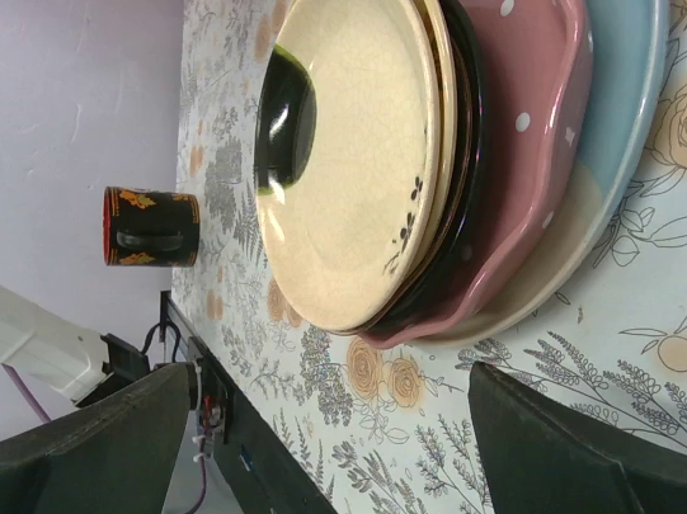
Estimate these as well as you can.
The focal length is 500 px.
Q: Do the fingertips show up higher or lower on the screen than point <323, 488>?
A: higher
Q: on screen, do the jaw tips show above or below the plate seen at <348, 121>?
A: below
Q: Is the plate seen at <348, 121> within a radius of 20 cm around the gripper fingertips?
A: yes
